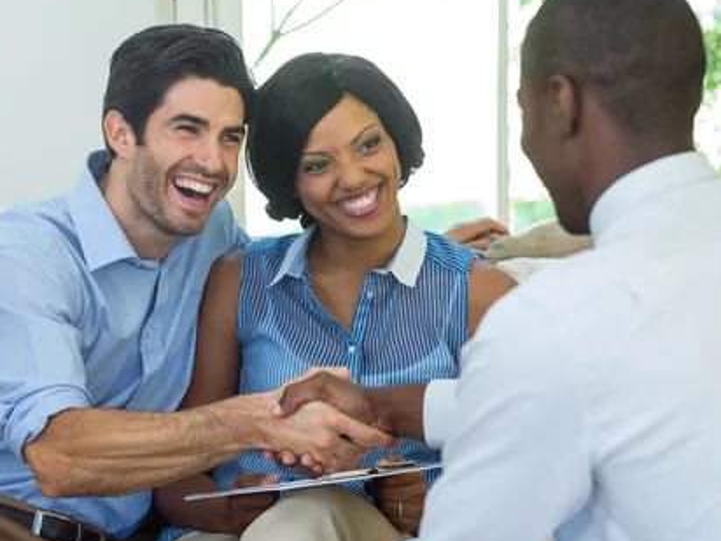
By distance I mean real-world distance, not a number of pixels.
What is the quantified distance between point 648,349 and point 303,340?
111cm

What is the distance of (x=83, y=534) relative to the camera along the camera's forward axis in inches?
84.3

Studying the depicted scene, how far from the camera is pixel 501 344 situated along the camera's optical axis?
3.85 ft

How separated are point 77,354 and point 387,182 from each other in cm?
59

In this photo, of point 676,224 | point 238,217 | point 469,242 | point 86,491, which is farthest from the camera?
point 238,217

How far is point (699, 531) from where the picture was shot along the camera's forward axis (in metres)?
1.17

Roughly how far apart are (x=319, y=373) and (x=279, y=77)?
1.76ft

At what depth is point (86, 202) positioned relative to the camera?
2195 millimetres

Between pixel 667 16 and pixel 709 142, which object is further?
pixel 709 142

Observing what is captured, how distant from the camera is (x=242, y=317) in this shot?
225cm

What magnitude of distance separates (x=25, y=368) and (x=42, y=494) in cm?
20

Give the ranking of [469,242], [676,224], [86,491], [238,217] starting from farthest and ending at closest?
[238,217] → [469,242] → [86,491] → [676,224]

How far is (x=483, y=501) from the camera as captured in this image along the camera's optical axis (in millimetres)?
1218

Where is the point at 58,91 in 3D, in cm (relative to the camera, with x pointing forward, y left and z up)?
(336, 77, 45)

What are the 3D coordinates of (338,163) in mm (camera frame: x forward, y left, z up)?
(2186, 36, 176)

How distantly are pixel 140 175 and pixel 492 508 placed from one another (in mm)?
1155

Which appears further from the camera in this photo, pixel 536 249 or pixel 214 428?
pixel 536 249

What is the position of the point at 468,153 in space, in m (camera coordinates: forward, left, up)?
(3.55, -0.29, 0.31)

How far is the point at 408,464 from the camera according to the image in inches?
80.1

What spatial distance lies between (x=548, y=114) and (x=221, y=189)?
100cm

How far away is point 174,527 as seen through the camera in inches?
87.6

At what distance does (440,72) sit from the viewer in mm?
3535

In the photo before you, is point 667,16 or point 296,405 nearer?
point 667,16
